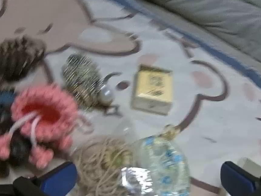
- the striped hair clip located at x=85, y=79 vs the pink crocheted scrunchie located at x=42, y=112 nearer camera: pink crocheted scrunchie
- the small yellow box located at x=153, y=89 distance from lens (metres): 0.32
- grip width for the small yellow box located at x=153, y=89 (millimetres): 59
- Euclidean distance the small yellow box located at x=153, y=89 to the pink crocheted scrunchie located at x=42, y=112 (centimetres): 17
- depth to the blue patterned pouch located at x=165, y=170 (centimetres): 23
